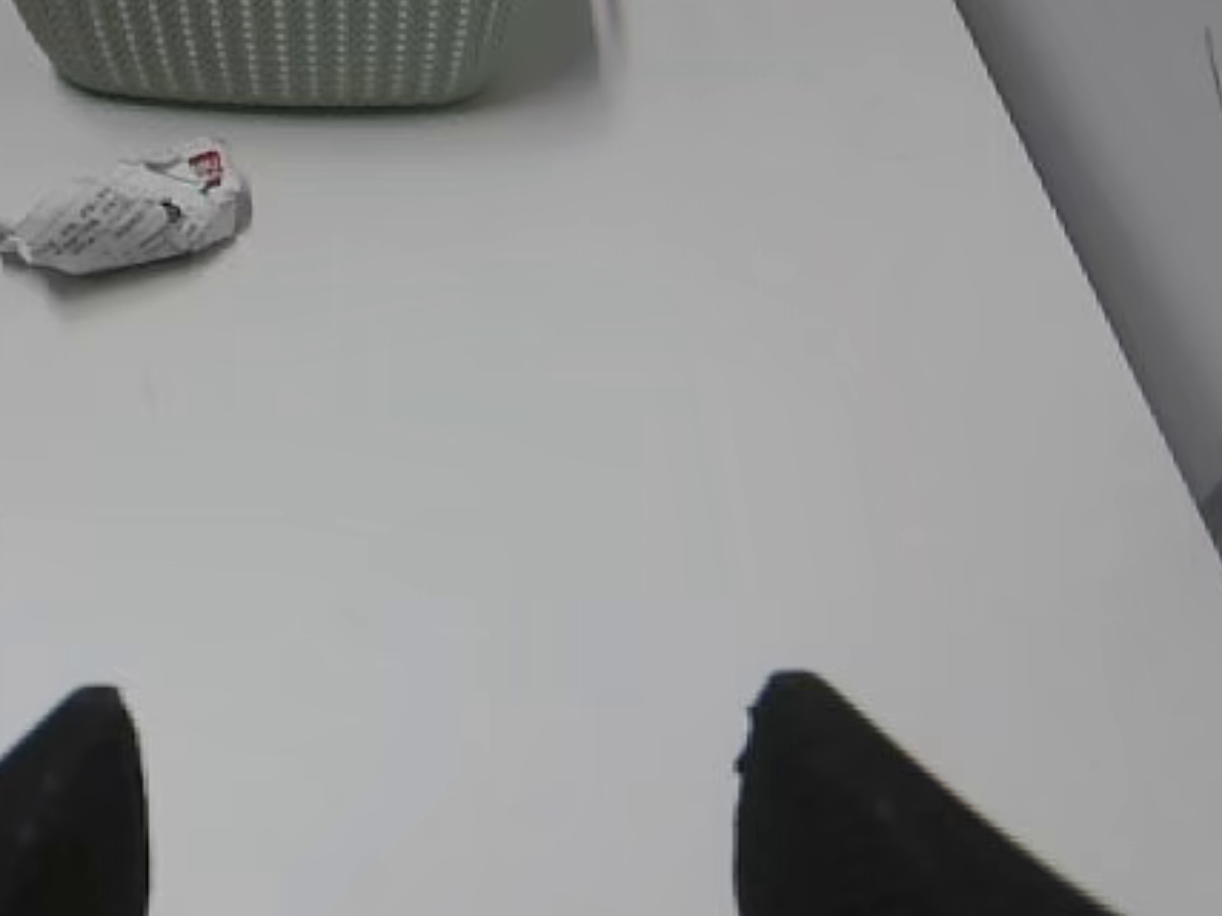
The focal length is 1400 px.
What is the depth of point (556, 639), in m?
0.382
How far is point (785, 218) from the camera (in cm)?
49.0
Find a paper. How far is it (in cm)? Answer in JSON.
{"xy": [178, 201], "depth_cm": 45.7}
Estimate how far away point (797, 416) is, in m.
0.435
